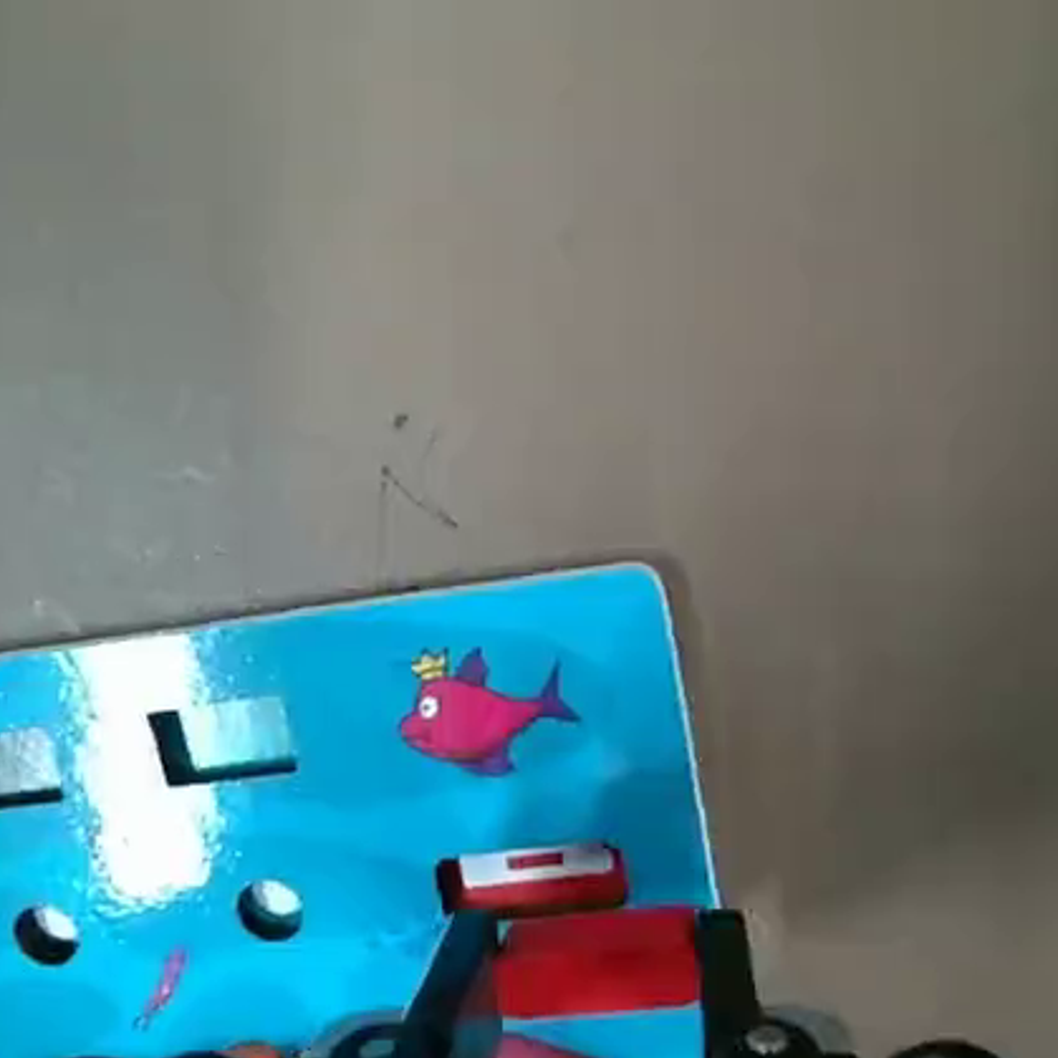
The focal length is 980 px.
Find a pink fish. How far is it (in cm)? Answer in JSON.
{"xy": [483, 710], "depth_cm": 16.3}
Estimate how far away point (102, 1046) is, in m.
0.182
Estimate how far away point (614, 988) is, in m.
0.150
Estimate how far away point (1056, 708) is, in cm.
16.2
